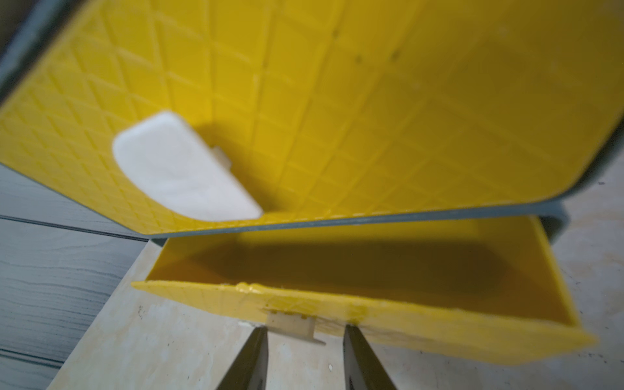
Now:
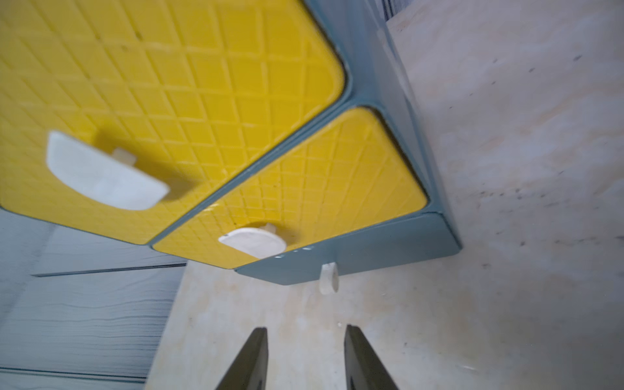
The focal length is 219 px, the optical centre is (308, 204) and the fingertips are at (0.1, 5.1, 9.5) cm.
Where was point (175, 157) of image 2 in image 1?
[284, 181]
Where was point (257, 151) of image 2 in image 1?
[390, 210]
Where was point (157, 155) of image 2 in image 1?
[263, 171]
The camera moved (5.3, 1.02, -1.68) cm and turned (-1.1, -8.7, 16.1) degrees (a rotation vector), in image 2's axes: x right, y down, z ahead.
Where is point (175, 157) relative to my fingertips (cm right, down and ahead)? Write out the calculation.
Match in image 1: (284, 181)
Lens distortion: small
Corrected for the turn = (284, 181) rotated by (1.1, 8.7, -16.1) degrees = (311, 180)
Shift in x = 311 − 175 = 136 px
Pixels from centre = 311 − 308 = 3 px
Depth = (focal length × move right − pixels from centre × move ahead) / shift = (219 × 5.3 − 3 × (-1.68)) / 136 = (1160.7 − (-5.04)) / 136 = 1165.74 / 136 = 8.6 cm
Right of the camera = (x − centre x) × depth / focal length = (175 − 308) × 8.6 / 219 = -5.2 cm
Down from the camera = (y − centre y) × depth / focal length = (157 − 204) × 8.6 / 219 = -1.8 cm
Offset = (right, down, depth) − fingertips = (-5.2, -1.8, 8.6) − (0.1, 5.1, 9.5) = (-5.3, -6.9, -0.9) cm
Between the fingers? no
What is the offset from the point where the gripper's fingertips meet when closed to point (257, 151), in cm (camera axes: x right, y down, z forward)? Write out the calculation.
Match in image 1: (390, 210)
Lens distortion: small
Corrected for the turn = (390, 210) rotated by (1.1, 8.7, -16.1) degrees = (428, 177)
Shift in x = 428 − 257 = 171 px
Pixels from centre = 428 − 308 = 120 px
Depth = (focal length × move right − pixels from centre × move ahead) / shift = (219 × 5.3 − 120 × (-1.68)) / 171 = (1160.7 − (-201.6)) / 171 = 1362.3 / 171 = 8.0 cm
Right of the camera = (x − centre x) × depth / focal length = (257 − 308) × 8.0 / 219 = -1.9 cm
Down from the camera = (y − centre y) × depth / focal length = (151 − 204) × 8.0 / 219 = -1.9 cm
Offset = (right, down, depth) − fingertips = (-1.9, -1.9, 8.0) − (0.1, 5.1, 9.5) = (-2.0, -7.0, -1.5) cm
Between the fingers? no
